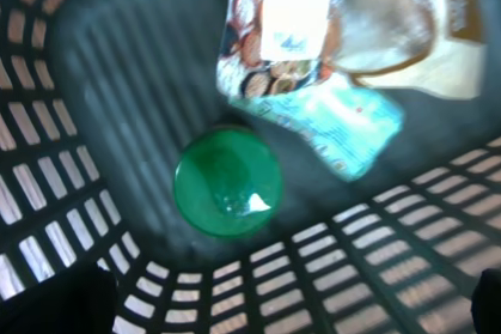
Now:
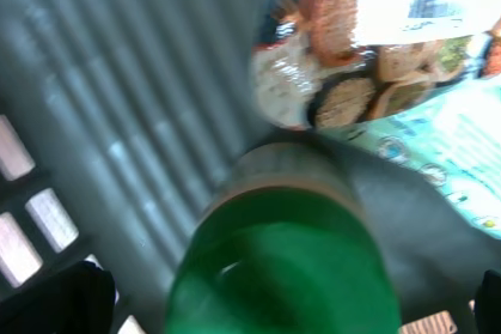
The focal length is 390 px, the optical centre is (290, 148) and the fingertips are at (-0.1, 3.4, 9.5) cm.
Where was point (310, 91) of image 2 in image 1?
[242, 78]
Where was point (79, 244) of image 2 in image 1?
[99, 182]
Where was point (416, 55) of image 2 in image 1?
[286, 66]
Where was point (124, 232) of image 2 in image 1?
[125, 181]
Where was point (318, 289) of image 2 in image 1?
[245, 165]
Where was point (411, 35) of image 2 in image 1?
[283, 56]
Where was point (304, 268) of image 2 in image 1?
[239, 154]
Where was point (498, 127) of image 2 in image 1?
[336, 110]
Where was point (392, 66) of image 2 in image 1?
[276, 70]
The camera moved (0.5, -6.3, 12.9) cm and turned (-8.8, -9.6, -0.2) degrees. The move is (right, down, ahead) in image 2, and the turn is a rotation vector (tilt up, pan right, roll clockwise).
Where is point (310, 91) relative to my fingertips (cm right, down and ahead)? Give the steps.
Same point in image 1: (242, 78)
Lens distortion: small
With the camera's turn undone = (242, 78) rotated by (8.8, 9.6, 0.2) degrees = (307, 14)
Shift in y = 14 - 91 = -77 px
Pixels from centre = 14 - 148 = -134 px
Depth = (focal length · move down - pixels from centre · move ahead) / shift = (390 · (-6.3) - (-134) · 12.9) / (-77) = (-2457 - (-1728.6)) / (-77) = -728.4 / (-77) = 9.5 cm
Right of the camera = (x - centre x) · depth / focal length = (310 - 290) · 9.5 / 390 = 0.5 cm
Down from the camera = (y - centre y) · depth / focal length = (91 - 148) · 9.5 / 390 = -1.4 cm
From the fingertips = (right, down, depth) - fingertips = (0.5, -1.4, 9.5) - (-0.1, 3.4, 9.5) = (0.6, -4.8, 0.0) cm
Would the fingertips close on that exact spot? no
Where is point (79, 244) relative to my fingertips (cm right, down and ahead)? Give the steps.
Same point in image 1: (99, 182)
Lens distortion: small
With the camera's turn undone = (99, 182) rotated by (8.8, 9.6, 0.2) degrees = (175, 121)
Shift in y = 121 - 244 = -123 px
Pixels from centre = 121 - 148 = -27 px
Depth = (focal length · move down - pixels from centre · move ahead) / shift = (390 · (-6.3) - (-27) · 12.9) / (-123) = (-2457 - (-348.3)) / (-123) = -2108.7 / (-123) = 17.1 cm
Right of the camera = (x - centre x) · depth / focal length = (79 - 290) · 17.1 / 390 = -9.3 cm
Down from the camera = (y - centre y) · depth / focal length = (244 - 148) · 17.1 / 390 = 4.2 cm
From the fingertips = (right, down, depth) - fingertips = (-9.3, 4.2, 17.1) - (-0.1, 3.4, 9.5) = (-9.2, 0.8, 7.6) cm
Would the fingertips close on that exact spot? no
